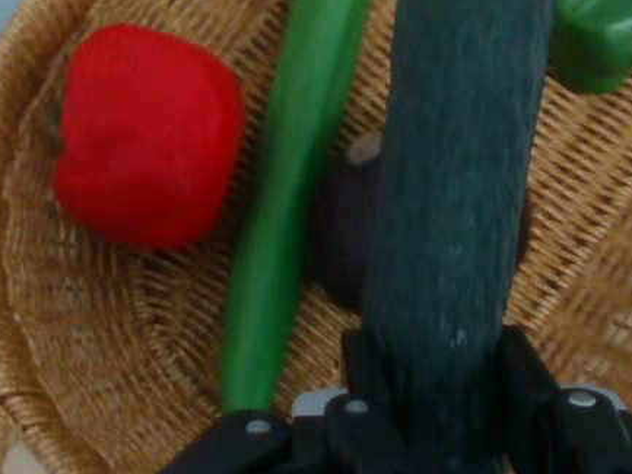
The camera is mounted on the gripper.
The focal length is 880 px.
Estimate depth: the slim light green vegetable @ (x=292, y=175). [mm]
~351 millimeters

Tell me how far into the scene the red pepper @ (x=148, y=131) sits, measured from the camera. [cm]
~32.1 centimeters

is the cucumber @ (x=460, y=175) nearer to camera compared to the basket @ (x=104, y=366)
yes

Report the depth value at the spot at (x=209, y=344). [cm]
~36.1 centimeters

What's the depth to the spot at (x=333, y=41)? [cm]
~36.0 centimeters

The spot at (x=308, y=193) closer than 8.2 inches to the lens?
no

